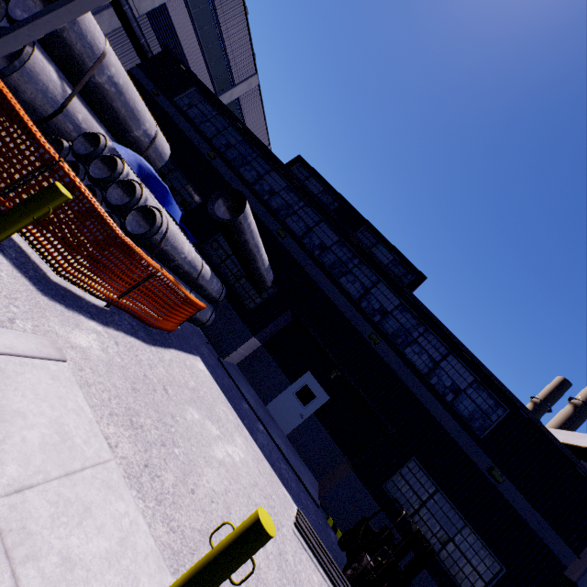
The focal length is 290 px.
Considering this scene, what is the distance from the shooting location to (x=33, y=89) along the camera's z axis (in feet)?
25.6

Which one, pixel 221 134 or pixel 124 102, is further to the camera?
pixel 221 134

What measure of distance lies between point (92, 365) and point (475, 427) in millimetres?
12055

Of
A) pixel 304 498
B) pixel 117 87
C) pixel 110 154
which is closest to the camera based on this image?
pixel 110 154

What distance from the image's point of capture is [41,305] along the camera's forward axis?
13.0ft

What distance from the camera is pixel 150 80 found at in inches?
682

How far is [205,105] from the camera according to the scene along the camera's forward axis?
16.6 m

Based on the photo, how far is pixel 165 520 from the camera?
3320 mm

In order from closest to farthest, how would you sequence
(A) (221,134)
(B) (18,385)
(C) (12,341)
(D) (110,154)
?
(B) (18,385)
(C) (12,341)
(D) (110,154)
(A) (221,134)

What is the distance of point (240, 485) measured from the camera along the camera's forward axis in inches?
222

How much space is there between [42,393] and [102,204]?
6.42 metres

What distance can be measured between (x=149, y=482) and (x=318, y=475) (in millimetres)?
10420

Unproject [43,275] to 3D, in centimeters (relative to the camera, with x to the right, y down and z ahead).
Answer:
(-383, -27, 450)

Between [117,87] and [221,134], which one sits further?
[221,134]

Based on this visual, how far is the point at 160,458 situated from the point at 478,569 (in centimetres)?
1141

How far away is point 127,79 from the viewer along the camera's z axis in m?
10.3

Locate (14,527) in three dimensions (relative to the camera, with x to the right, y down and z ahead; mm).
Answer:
(-1805, 1514, 1896)

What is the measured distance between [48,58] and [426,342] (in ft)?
49.7

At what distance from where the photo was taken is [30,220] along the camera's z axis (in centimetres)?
324

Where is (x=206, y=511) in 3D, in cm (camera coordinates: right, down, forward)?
(-122, 306, 412)

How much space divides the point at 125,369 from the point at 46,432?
2.28 m

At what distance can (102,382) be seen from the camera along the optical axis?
4.00 meters

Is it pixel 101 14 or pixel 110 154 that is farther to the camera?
pixel 101 14
